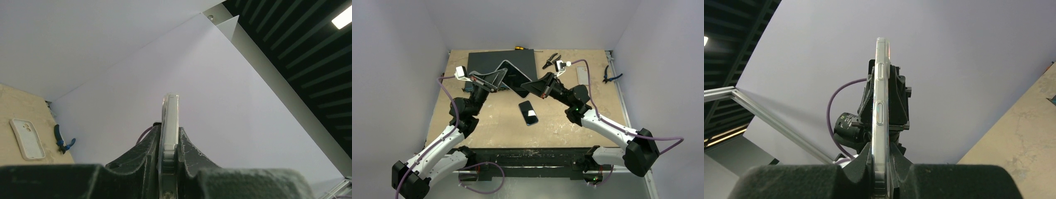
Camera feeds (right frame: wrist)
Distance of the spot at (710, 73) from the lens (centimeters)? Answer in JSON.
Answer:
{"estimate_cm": 208.7}
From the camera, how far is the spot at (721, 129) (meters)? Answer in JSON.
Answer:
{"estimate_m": 2.838}
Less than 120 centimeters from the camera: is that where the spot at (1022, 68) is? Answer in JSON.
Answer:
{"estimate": true}
